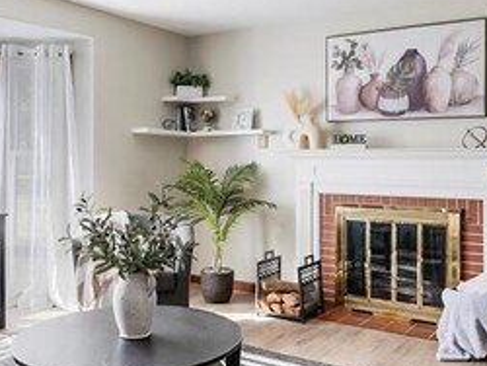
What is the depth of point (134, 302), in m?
2.36
